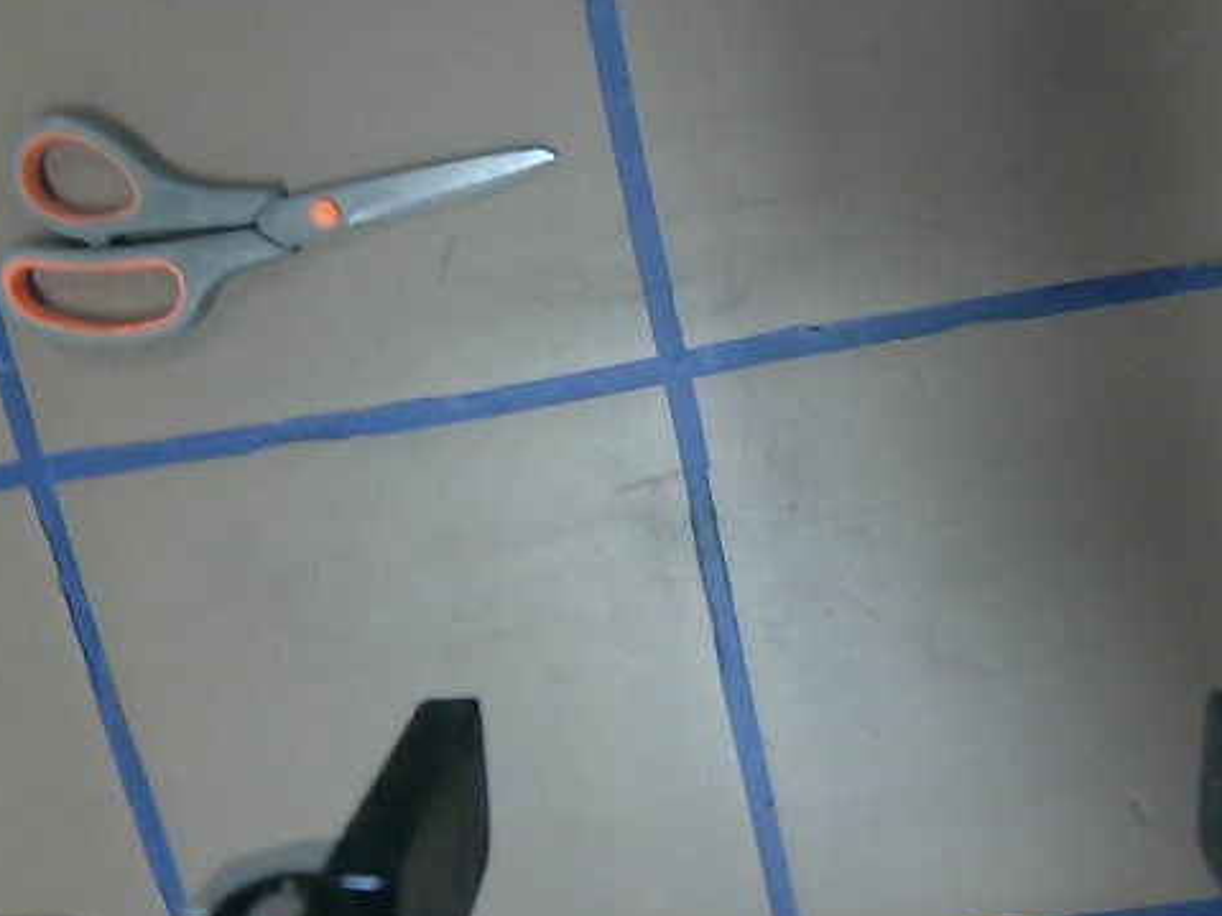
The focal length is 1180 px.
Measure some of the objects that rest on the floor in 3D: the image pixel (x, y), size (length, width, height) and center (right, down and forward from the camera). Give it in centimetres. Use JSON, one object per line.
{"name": "gray scissors", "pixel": [182, 233], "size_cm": [17.8, 7.2, 2.1], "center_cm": [-11.3, -7.2, 40.7]}

